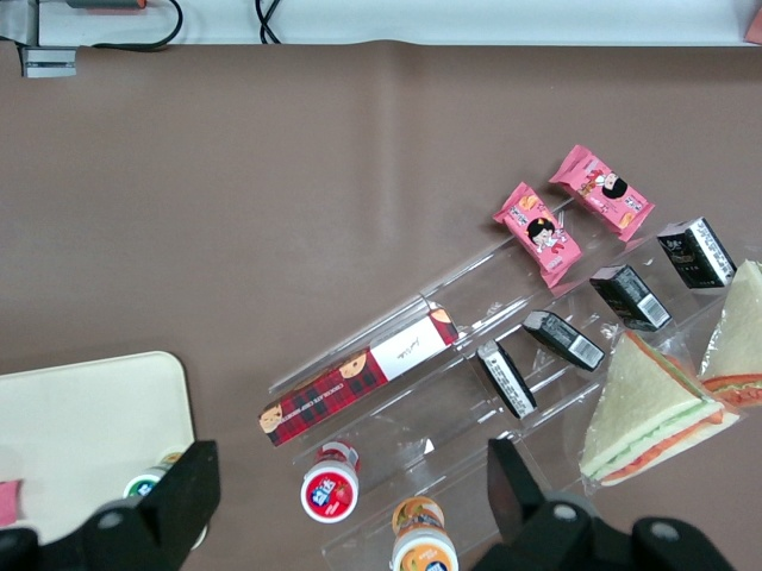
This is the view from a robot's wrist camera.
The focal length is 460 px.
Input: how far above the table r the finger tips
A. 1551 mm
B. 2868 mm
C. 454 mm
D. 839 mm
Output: C
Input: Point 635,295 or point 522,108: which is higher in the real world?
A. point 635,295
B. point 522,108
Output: A
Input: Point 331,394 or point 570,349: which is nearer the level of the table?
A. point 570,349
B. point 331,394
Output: B
